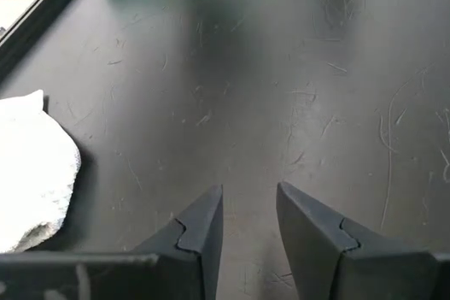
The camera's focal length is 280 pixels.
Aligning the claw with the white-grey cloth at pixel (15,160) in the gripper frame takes 19.7 centimetres to the left and 3.7 centimetres down.
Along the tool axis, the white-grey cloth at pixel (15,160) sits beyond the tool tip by 12.7 centimetres.
